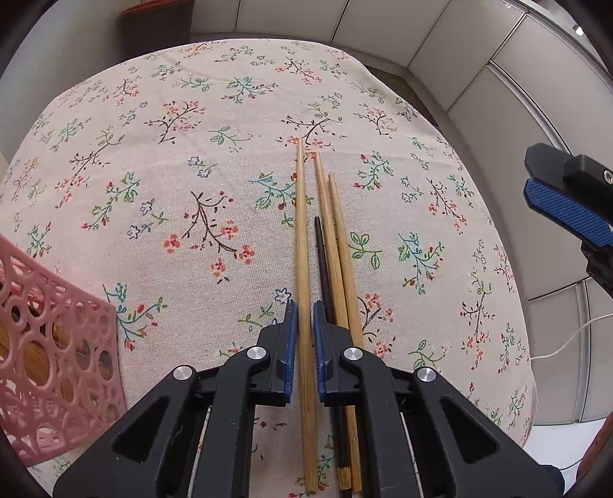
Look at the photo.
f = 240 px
Looking at this photo, what's the depth of the surface at x=267, y=49? (Unit: centimeters) No need to be exact.

Somewhere near 21 cm.

Compute the depth of the black chopstick at x=321, y=257 in camera coordinates. (Unit: centimeters) No need to be exact.

Its depth is about 14 cm.

From where this photo was taken, how far away is the flowered tablecloth at x=199, y=161? (Unit: centimeters) No need to be exact.

Close to 15 cm.

What distance is there between the flowered tablecloth at x=199, y=161 and the black chopstick at x=321, y=257? (Unit: centimeters) No need to be exact.

Around 11 cm, point to point.

Give me the depth of the surface at x=150, y=347. (Unit: centimeters) No need to be exact.

Roughly 10 cm.

Which one's nearer, the surface at x=371, y=346 or the surface at x=434, y=159?

The surface at x=371, y=346, I think.

What is the distance between the camera and the surface at x=333, y=298? (Unit: centimeters) No need to be exact.

Roughly 13 cm.

